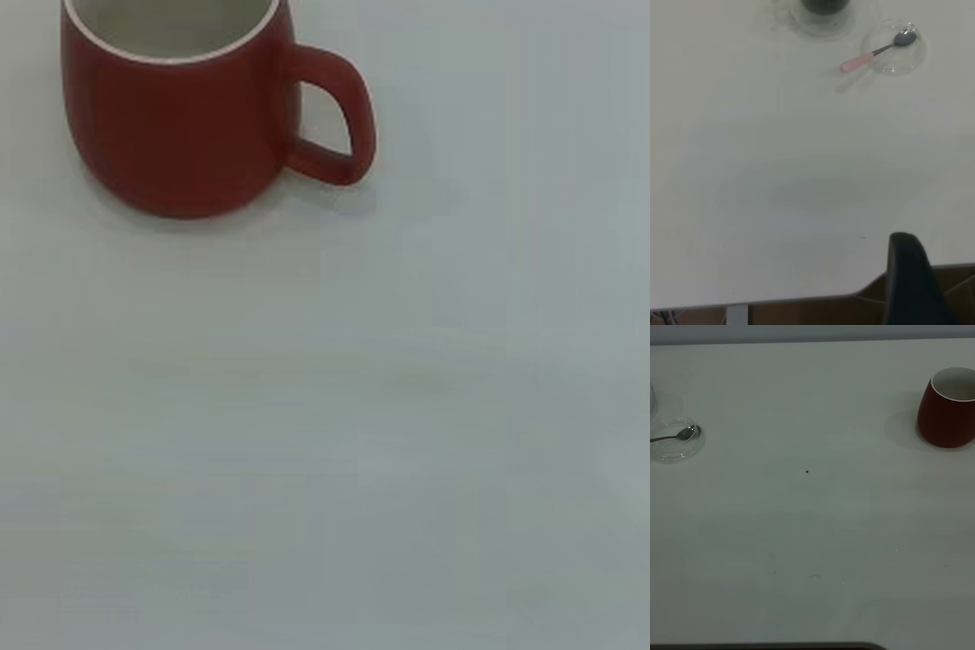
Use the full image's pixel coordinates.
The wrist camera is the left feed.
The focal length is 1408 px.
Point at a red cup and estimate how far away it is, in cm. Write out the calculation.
Pixel: (182, 68)
Opposite edges: (63, 95), (296, 40)
Size in the image = √((296 - 63)² + (95 - 40)²) = 239 px
Physical size ≈ 9.3 cm
Depth = focal length × physical size / size in the image = 1408 × 9.3 / 239 = 54.8 cm
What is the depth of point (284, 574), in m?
0.512
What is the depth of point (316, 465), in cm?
53.4
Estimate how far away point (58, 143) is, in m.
0.607
